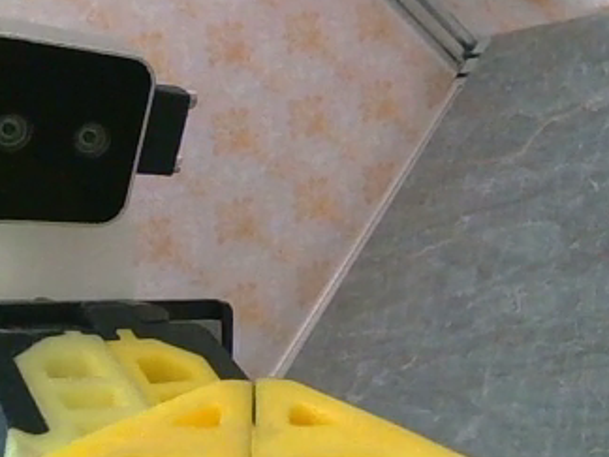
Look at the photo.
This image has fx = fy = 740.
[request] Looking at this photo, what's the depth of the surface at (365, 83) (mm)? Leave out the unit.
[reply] 852
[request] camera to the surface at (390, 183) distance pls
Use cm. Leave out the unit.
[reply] 83.9
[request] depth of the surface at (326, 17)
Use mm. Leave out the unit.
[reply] 818
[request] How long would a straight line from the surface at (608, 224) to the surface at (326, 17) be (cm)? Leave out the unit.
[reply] 41.4
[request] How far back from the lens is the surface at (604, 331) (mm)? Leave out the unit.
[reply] 487
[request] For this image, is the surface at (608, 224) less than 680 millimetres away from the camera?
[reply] Yes.
